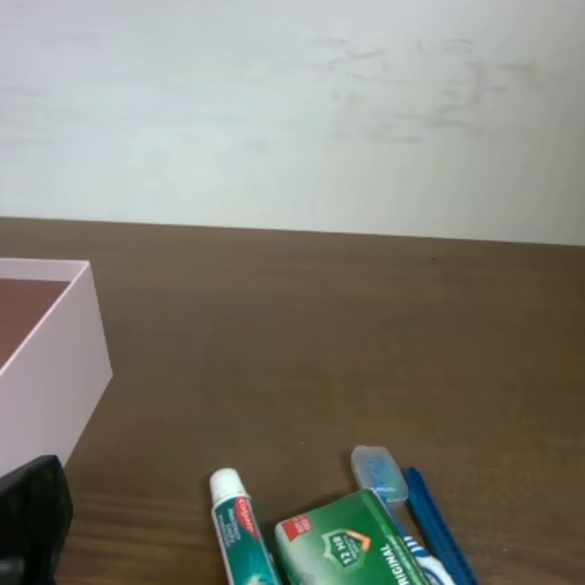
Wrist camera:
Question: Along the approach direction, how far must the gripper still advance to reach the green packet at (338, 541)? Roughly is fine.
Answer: 10 cm.

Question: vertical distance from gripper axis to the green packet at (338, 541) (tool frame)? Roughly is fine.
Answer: Down 13 cm.

